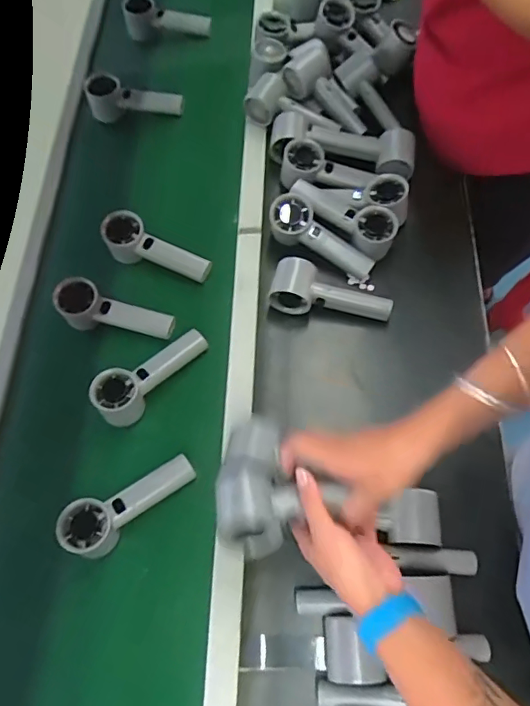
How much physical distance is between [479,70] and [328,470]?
51.4 cm

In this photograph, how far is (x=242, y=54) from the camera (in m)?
0.863

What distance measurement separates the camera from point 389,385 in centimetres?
66.4

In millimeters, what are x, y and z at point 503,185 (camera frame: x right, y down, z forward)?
(343, -242, 728)

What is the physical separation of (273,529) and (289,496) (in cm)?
3.2

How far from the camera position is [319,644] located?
0.537 metres

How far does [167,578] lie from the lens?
1.982 ft

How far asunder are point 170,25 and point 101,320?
57.4cm

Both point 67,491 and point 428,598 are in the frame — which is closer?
point 428,598

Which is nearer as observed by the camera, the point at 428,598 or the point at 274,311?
the point at 428,598

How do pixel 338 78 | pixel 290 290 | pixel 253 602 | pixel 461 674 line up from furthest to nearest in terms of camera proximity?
pixel 338 78
pixel 290 290
pixel 253 602
pixel 461 674

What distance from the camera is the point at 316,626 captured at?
546 mm

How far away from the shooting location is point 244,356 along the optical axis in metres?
0.665

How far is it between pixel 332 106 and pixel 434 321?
369mm

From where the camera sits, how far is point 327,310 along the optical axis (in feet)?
2.232

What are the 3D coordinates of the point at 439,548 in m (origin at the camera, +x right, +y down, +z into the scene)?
(0.184, 0.206, 0.532)

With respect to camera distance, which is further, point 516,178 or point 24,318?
point 24,318

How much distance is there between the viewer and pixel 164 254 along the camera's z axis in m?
0.710

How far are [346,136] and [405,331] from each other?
0.987 ft

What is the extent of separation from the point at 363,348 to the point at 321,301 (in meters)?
0.087

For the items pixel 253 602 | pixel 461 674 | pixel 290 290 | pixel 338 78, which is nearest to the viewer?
pixel 461 674

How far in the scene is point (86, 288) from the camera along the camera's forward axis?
2.232 feet

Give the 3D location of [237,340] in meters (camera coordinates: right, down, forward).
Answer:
(-0.037, -0.017, 0.677)
